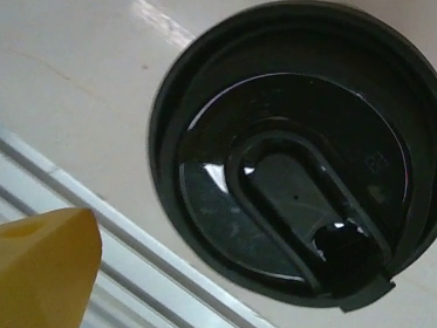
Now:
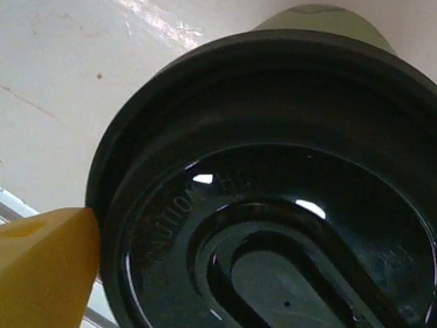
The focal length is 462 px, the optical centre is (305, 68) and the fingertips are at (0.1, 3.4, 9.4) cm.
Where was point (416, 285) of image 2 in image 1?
[390, 183]
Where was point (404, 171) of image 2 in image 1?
[376, 93]
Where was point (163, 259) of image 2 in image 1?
[205, 163]
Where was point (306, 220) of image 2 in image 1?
[310, 130]
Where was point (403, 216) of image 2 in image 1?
[380, 128]
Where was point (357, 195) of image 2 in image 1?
[346, 111]
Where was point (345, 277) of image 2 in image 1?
[337, 173]
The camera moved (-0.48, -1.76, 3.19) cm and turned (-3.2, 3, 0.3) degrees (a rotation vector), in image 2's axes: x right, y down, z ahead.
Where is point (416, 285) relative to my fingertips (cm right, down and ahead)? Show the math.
Same point in image 1: (390, 183)
Lens distortion: small
Corrected for the turn = (390, 183) rotated by (3.2, -3, -0.3) degrees = (365, 155)
Shift in y = 155 - 285 = -130 px
Pixels from centre = 155 - 68 = 87 px
Depth = (focal length · move down - pixels from centre · move ahead) / shift = (462 · (-1.76) - 87 · 3.19) / (-130) = (-813.12 - 277.53) / (-130) = -1090.65 / (-130) = 8.4 cm
Right of the camera = (x - centre x) · depth / focal length = (416 - 305) · 8.4 / 462 = 2.0 cm
Down from the camera = (y - centre y) · depth / focal length = (285 - 68) · 8.4 / 462 = 3.9 cm
From the fingertips = (right, down, depth) - fingertips = (2.0, 3.9, 8.4) - (0.1, 3.4, 9.4) = (1.9, 0.5, -1.0) cm
Between the fingers? yes
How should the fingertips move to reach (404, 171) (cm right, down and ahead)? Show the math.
Same point in image 1: (376, 93)
Lens distortion: small
Corrected for the turn = (376, 93) rotated by (3.2, -3, -0.3) degrees = (351, 67)
Shift in y = 67 - 171 = -104 px
Pixels from centre = 67 - 68 = -1 px
Depth = (focal length · move down - pixels from centre · move ahead) / shift = (462 · (-1.76) - (-1) · 3.19) / (-104) = (-813.12 - (-3.19)) / (-104) = -809.93 / (-104) = 7.8 cm
Right of the camera = (x - centre x) · depth / focal length = (404 - 305) · 7.8 / 462 = 1.7 cm
Down from the camera = (y - centre y) · depth / focal length = (171 - 68) · 7.8 / 462 = 1.7 cm
From the fingertips = (right, down, depth) - fingertips = (1.7, 1.7, 7.8) - (0.1, 3.4, 9.4) = (1.6, -1.7, -1.6) cm
Between the fingers? no
